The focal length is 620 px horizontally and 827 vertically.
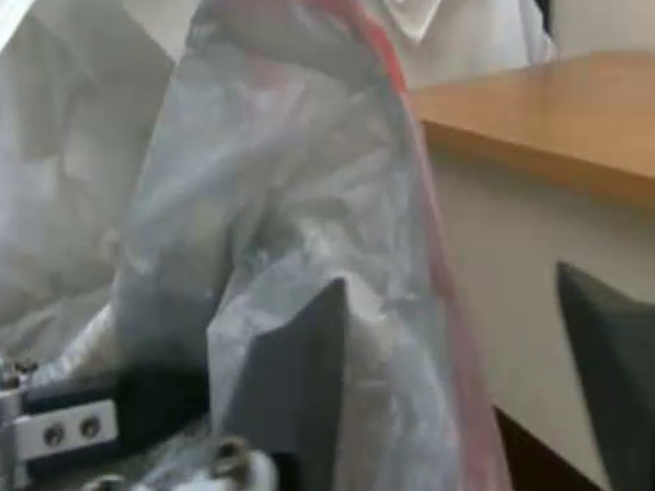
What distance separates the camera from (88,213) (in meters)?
0.511

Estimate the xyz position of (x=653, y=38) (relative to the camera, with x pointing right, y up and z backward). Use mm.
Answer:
(365, 175, -654)

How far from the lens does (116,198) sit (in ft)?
1.657

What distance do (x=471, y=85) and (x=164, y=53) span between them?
29.1cm

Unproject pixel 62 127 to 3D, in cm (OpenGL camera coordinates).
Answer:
(-19.7, 6.7, -49.5)

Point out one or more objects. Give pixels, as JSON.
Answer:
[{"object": "garbage bag", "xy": [306, 182]}]

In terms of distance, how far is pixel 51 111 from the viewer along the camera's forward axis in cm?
49.0

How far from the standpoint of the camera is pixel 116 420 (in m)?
0.215

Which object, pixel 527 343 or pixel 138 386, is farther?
pixel 527 343

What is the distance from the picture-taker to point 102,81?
1.533ft

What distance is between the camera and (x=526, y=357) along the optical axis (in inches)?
16.61

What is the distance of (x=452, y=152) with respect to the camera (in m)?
0.450

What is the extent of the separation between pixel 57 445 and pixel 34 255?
1.088ft

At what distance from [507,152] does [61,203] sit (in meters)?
0.340

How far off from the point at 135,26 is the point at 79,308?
0.211 metres

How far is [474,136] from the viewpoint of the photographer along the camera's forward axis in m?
0.415

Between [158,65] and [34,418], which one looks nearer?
[34,418]
